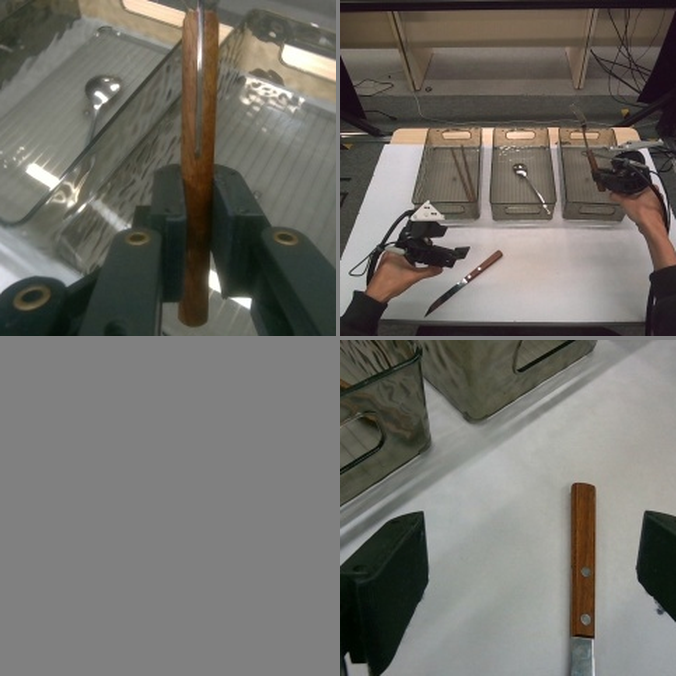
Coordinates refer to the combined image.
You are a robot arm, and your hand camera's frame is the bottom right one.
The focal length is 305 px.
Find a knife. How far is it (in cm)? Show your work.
Position in the image: (584, 556)
Edge pixels: (572, 579), (594, 579)
Size in the image = 594 − 572 = 22 px
Real size ≈ 1.3 cm
Distance from the camera = focal length × real size / size in the image = 305 × 1.3 / 22 = 18.0 cm
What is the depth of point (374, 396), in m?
0.14
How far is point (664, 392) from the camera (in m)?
0.27
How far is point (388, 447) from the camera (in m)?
0.18
